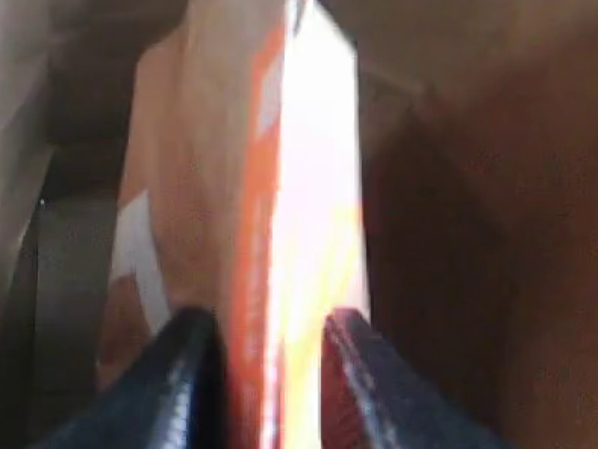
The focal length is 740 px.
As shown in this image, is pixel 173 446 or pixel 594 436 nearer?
pixel 173 446

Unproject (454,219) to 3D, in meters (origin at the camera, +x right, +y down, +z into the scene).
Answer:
(0.063, -0.002, 0.306)

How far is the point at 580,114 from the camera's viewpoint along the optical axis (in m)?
0.24

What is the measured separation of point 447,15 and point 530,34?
2.7 centimetres

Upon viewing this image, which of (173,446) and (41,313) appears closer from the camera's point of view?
(173,446)

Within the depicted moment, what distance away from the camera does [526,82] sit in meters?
0.26

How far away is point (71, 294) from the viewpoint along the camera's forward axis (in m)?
0.34

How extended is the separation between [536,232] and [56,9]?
0.571 ft

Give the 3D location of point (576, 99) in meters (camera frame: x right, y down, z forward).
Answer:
(0.087, -0.040, 0.240)

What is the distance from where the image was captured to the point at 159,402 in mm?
88

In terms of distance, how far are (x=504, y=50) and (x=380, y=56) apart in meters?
0.04

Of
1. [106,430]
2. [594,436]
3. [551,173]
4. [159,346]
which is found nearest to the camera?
[106,430]

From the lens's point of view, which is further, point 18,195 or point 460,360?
point 460,360

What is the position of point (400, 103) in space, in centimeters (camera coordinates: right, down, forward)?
(4.0, -4.8, 29.7)

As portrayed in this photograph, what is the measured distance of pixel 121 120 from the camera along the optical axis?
294 mm

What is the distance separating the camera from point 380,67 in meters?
0.28

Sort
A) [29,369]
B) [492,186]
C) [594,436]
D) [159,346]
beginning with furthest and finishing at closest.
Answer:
[29,369], [492,186], [594,436], [159,346]

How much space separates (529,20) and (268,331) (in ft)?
0.58

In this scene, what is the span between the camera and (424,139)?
30.6cm

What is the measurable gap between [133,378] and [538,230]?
0.20 m

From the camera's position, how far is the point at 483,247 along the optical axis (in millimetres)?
293

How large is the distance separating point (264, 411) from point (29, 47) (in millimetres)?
163

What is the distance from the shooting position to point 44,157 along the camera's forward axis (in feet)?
0.99
